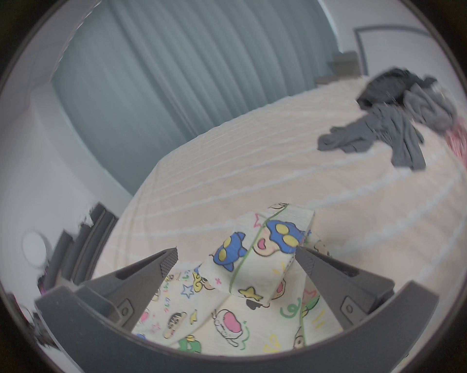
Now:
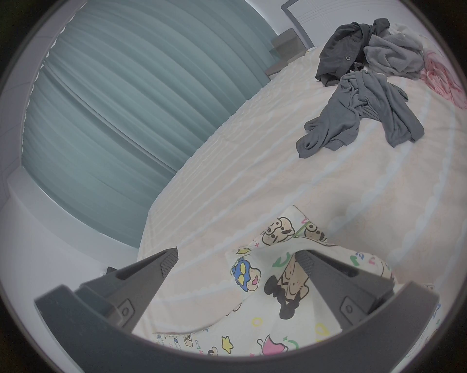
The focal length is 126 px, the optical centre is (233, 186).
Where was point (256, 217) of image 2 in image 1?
[265, 179]
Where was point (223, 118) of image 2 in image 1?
[259, 103]
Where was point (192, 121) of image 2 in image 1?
[230, 95]
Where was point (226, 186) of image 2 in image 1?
[246, 154]
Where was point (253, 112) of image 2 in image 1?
[291, 107]
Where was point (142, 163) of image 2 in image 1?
[168, 116]
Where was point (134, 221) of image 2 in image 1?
[139, 167]
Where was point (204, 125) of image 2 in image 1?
[239, 104]
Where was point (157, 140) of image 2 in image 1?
[190, 101]
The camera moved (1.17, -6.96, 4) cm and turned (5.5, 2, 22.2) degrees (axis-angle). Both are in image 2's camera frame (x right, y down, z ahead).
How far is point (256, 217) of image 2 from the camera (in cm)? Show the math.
In image 1: (265, 179)
Lens distortion: small
With the camera's turn undone = (265, 179) rotated by (-5.5, -2, -22.2) degrees = (258, 180)
Disparity in y = 180 - 217 = -37 px
Pixels from centre = 180 - 186 = -6 px
Depth = (focal length * move down - pixels from centre * move ahead) / disparity = (126 * (-6.96) - (-6) * 4) / (-37) = (-876.96 - (-24)) / (-37) = -852.96 / (-37) = 23.1 cm
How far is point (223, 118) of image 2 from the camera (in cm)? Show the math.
In image 1: (259, 103)
Lens distortion: too large to triangulate
Depth: about 107.7 cm
